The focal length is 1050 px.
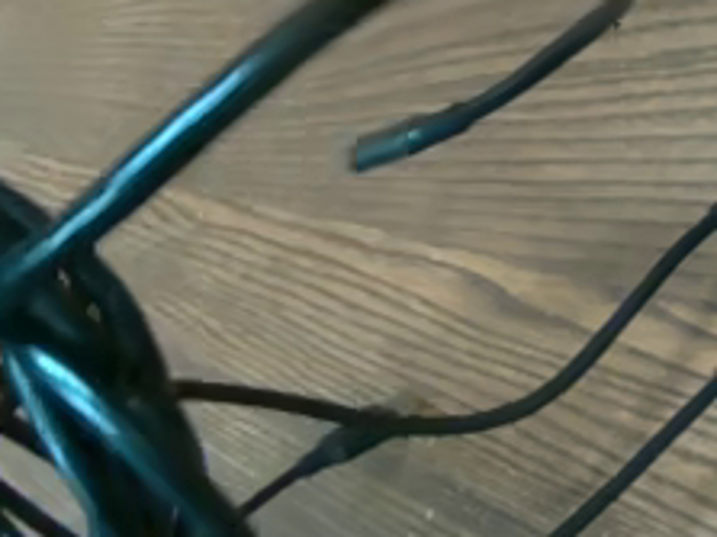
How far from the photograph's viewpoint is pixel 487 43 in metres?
0.387

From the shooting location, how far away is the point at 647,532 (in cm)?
28.4

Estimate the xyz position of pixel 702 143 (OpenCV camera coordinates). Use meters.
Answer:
(0.103, -0.038, 0.307)

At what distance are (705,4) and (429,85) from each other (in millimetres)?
117

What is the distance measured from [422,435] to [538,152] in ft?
0.337

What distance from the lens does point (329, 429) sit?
38.4 centimetres

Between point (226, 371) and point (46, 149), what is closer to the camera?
point (226, 371)

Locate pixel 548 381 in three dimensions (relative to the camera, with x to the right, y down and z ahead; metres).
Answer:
(0.059, 0.034, 0.322)

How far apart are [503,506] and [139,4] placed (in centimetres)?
40.5

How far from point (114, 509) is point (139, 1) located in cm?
51.5

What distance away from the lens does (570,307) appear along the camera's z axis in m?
0.324

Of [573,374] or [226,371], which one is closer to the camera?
[573,374]

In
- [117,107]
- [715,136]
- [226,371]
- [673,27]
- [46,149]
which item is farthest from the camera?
[46,149]

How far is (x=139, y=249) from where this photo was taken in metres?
0.519

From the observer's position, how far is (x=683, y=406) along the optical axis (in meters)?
0.288

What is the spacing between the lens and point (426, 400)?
0.356 meters

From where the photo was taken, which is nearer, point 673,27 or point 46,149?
point 673,27

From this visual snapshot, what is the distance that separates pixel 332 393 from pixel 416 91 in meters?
0.121

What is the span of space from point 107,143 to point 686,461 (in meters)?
0.394

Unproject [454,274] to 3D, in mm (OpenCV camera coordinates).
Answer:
(34, 2, 363)

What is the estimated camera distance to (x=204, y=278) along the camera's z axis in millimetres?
471

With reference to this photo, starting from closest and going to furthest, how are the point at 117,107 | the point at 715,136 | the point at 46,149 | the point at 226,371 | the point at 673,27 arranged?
the point at 715,136 → the point at 673,27 → the point at 226,371 → the point at 117,107 → the point at 46,149

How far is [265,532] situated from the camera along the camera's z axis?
0.392 meters
